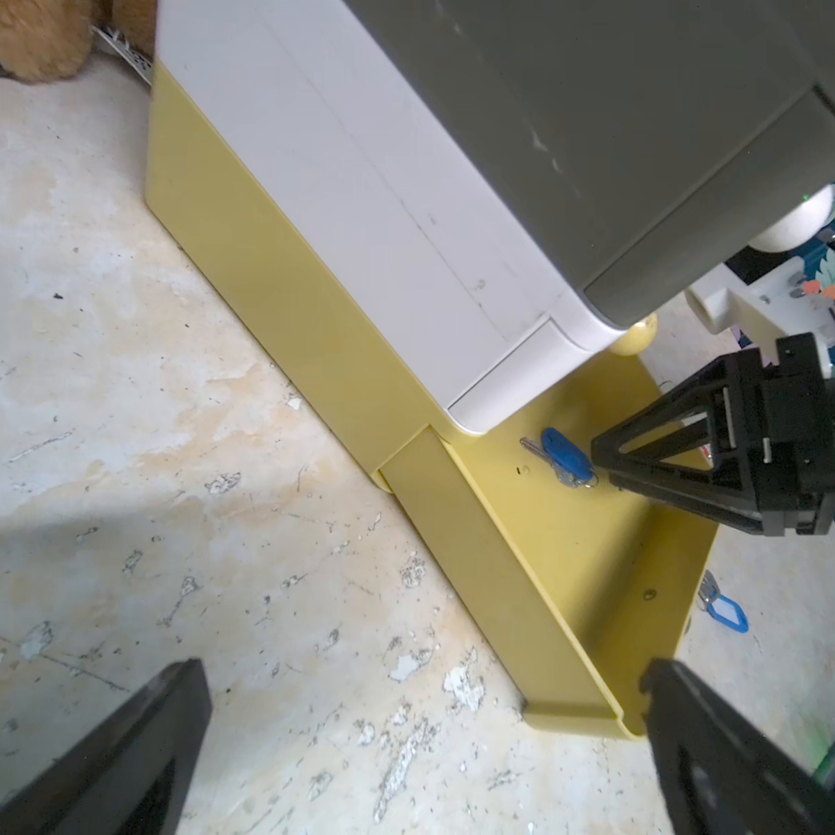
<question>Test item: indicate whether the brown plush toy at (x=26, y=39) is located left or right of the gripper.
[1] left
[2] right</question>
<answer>1</answer>
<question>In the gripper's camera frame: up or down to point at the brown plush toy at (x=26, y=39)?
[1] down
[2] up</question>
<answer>2</answer>
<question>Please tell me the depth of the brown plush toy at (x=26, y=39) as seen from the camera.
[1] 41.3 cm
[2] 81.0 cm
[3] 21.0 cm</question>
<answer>3</answer>
